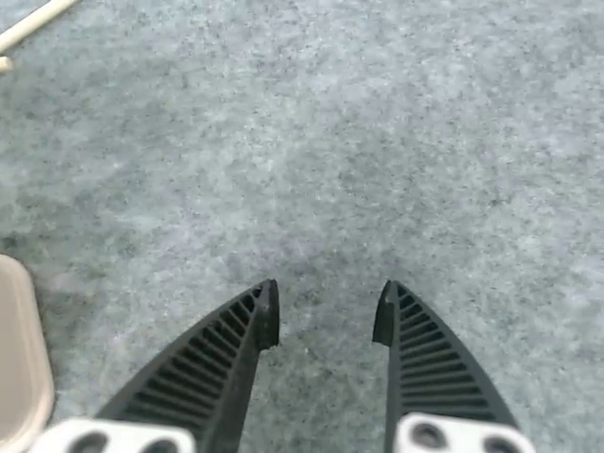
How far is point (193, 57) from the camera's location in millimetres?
202

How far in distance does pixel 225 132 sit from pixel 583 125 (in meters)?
0.156

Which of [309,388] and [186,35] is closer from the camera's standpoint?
[309,388]

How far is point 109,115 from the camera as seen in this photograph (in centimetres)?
18.9

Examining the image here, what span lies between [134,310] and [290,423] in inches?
2.67

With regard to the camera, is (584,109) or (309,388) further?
(584,109)

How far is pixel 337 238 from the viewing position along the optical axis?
16.7cm

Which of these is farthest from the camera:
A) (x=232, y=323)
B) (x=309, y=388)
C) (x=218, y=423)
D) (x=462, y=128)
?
(x=462, y=128)

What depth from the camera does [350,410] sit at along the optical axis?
0.143 m

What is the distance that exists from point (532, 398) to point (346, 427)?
0.064 m

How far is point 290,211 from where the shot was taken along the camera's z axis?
171 millimetres

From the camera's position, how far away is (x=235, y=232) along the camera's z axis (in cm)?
16.7

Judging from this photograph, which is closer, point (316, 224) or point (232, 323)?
point (232, 323)

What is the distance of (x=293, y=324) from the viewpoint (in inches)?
6.05

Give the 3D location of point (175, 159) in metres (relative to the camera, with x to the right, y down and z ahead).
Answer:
(-0.052, -0.027, 0.180)

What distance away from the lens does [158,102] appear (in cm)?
19.1

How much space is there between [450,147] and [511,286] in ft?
0.204

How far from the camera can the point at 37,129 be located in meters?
0.186

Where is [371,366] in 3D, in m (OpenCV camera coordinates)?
(0.025, 0.050, 0.148)

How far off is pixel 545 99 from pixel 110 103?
0.636ft

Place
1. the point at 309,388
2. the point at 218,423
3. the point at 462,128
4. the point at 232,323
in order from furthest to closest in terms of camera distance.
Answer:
the point at 462,128
the point at 309,388
the point at 232,323
the point at 218,423

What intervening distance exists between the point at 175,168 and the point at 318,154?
60mm

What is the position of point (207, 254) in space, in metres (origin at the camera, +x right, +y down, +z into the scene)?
(-0.035, 0.012, 0.164)
